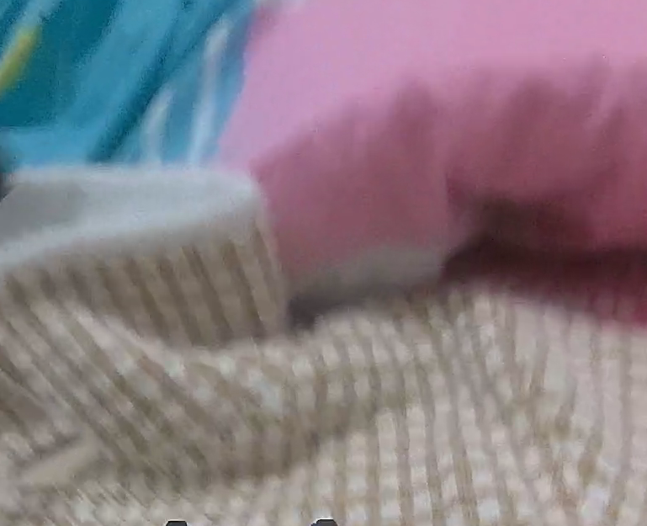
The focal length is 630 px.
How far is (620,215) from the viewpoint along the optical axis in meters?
0.241

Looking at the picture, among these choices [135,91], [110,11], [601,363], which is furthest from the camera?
[110,11]

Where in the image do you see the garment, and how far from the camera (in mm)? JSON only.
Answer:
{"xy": [427, 416], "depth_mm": 215}

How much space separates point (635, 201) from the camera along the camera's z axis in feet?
0.770

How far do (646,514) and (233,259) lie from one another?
0.168 meters

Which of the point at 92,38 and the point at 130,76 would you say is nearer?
the point at 130,76

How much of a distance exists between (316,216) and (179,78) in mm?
153

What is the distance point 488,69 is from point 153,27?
0.831ft

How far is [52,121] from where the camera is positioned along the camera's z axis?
17.62 inches

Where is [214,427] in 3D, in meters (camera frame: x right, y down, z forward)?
(-0.040, 0.061, 0.228)

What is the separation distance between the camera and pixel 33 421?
0.889 feet

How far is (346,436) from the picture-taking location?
221mm

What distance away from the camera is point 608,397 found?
0.637 feet

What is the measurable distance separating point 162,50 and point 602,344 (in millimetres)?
291

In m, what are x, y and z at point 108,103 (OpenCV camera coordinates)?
(-0.131, -0.104, 0.376)

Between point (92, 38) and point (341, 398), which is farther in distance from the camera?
point (92, 38)

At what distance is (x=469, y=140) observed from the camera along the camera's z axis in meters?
0.227

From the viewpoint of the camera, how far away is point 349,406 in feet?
0.733
